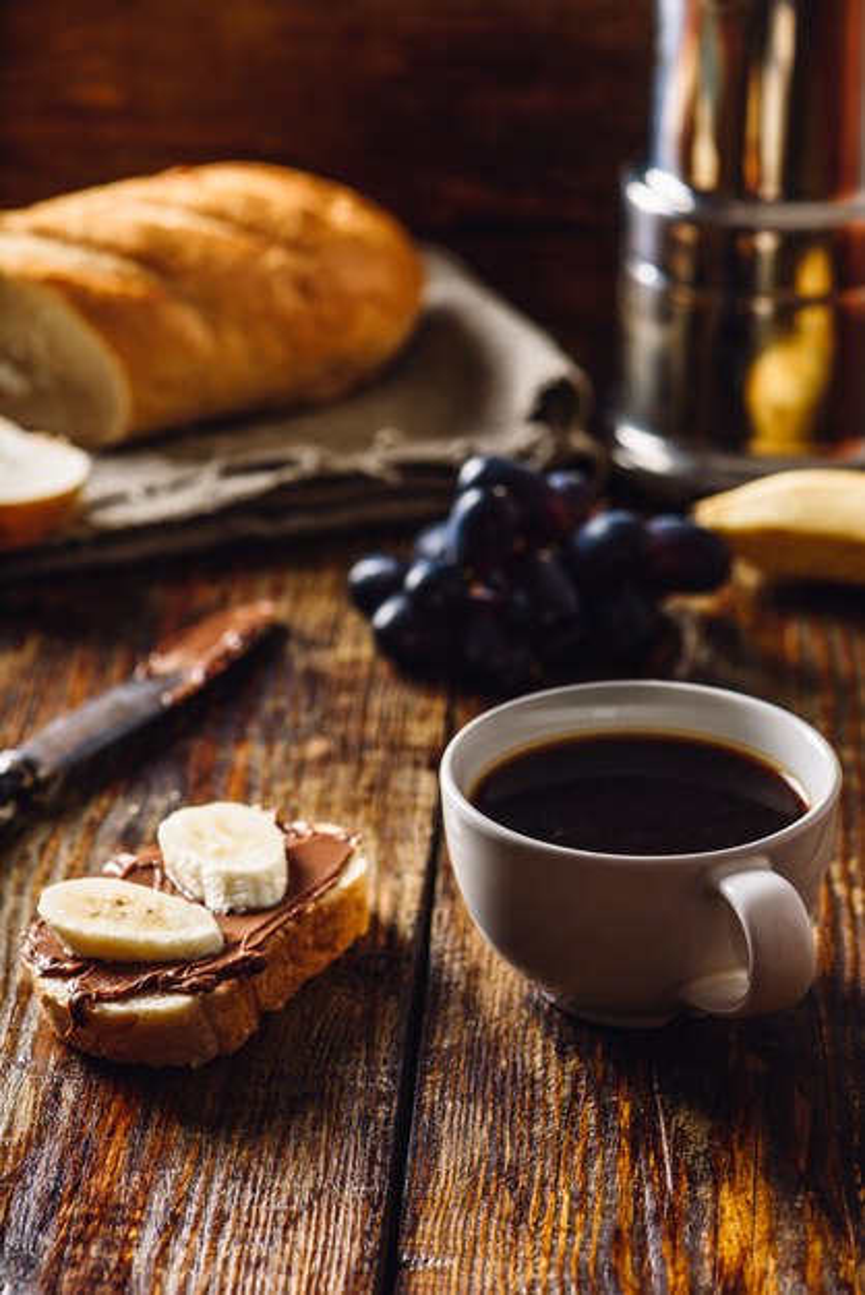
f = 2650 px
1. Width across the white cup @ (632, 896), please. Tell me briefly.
0.089 m
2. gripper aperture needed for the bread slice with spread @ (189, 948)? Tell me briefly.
Roughly 0.056 m.
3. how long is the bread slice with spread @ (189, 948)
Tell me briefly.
I'd put the bread slice with spread @ (189, 948) at 0.088 m.
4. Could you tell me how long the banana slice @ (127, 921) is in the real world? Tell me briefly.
close to 0.046 m
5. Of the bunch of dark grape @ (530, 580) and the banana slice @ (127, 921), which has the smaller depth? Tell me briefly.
the banana slice
